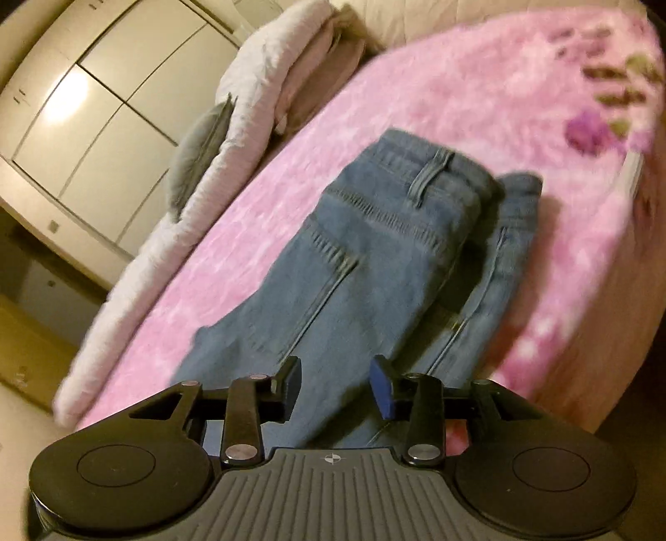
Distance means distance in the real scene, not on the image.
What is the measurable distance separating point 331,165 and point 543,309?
0.443m

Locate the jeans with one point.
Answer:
[354, 291]

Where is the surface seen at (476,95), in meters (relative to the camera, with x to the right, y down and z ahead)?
(0.190, -0.258, 0.324)

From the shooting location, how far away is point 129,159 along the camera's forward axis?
1.739 meters

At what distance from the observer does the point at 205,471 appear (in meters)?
0.050

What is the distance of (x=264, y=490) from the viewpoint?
1.89 inches

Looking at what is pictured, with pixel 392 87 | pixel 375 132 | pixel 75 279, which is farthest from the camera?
pixel 75 279

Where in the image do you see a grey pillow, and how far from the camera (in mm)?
(200, 154), 808 mm

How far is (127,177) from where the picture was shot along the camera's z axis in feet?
5.836

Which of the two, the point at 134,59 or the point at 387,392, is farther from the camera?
the point at 134,59

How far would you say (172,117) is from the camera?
1.770m

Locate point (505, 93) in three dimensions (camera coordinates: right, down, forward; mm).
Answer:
(210, -239, 282)

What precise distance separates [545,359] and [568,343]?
19 mm

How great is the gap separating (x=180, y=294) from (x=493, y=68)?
0.790m

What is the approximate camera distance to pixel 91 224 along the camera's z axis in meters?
1.759

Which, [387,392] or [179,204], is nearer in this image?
[387,392]

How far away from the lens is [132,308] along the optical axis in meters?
0.807

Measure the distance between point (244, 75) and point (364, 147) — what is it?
0.601 metres

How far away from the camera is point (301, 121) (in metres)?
0.837
